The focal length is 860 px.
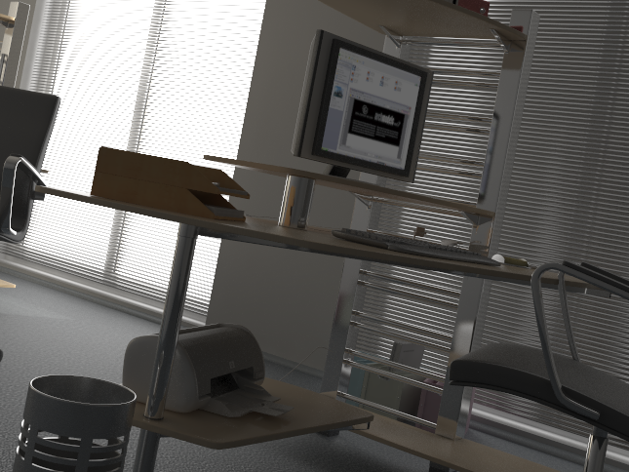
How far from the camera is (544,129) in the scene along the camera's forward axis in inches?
147

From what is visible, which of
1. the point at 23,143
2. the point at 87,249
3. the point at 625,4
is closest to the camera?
the point at 23,143

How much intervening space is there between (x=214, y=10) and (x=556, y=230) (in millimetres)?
2479

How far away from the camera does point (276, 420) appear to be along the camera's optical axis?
210cm

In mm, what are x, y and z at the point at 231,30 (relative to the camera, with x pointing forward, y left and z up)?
(4810, 467, 1158)

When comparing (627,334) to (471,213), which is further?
(627,334)

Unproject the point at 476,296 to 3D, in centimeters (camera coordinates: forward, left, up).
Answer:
(285, -53, -20)

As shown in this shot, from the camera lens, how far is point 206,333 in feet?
7.23

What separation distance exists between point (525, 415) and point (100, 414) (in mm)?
2468

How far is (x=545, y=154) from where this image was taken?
371 centimetres

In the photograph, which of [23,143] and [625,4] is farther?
[625,4]

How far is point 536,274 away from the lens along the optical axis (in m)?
1.76

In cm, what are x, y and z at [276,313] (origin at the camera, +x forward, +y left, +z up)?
(437, 19, -39)

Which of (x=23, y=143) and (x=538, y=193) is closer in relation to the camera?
(x=23, y=143)

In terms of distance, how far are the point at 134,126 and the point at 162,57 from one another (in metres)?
0.50

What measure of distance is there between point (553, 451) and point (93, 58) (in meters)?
3.62

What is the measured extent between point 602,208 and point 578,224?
12 cm

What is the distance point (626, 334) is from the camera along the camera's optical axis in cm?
348

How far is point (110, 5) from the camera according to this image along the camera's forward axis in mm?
5548

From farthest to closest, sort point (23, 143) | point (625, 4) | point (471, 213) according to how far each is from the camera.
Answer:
point (625, 4)
point (23, 143)
point (471, 213)

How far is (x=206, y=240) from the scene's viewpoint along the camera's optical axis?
187 inches

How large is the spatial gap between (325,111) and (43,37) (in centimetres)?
388

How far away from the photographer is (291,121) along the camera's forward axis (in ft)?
14.5
